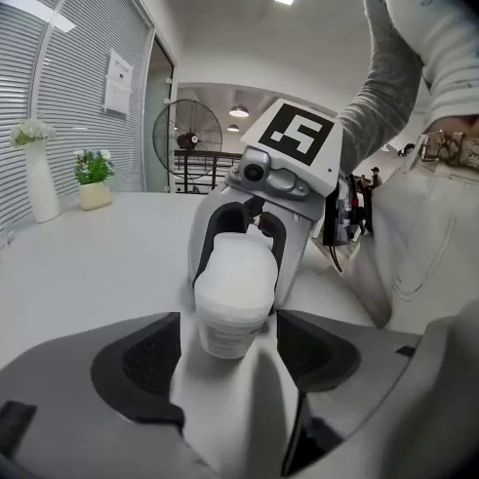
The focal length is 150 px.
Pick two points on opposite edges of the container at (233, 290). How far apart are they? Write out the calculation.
Real size ≈ 4.6 cm
Edge pixels: (196, 280), (269, 311)
Apparent size = √((269 − 196)² + (311 − 280)²) = 79 px
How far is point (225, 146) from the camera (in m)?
3.15
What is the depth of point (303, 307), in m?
0.15
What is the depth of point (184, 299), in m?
0.15
